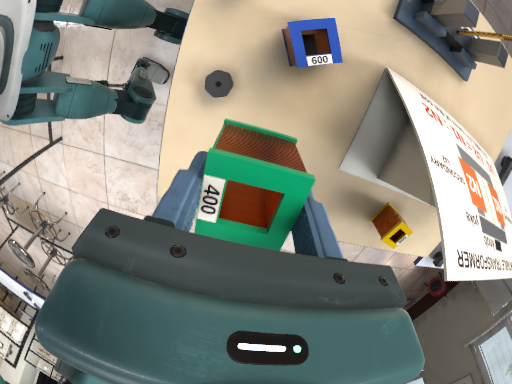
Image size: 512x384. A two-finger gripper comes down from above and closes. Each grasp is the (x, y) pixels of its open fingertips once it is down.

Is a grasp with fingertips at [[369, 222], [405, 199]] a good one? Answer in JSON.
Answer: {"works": false, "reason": "slips"}

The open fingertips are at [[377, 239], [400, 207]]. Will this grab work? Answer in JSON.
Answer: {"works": true}

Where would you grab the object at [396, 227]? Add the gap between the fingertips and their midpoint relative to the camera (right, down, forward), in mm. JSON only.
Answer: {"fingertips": [[377, 235], [404, 215]], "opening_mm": 71, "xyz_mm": [281, 71, 399]}

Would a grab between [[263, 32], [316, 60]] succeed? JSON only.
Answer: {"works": false, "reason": "finger_hits_object"}

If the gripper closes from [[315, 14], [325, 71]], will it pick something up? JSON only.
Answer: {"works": true}

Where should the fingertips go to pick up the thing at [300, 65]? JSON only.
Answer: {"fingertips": [[304, 16], [315, 71]]}

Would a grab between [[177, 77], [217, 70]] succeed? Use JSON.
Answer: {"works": false, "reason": "finger_hits_object"}

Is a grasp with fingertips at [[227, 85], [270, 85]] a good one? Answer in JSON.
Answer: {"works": false, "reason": "finger_hits_object"}

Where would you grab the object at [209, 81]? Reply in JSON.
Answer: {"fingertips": [[209, 66], [232, 100]]}

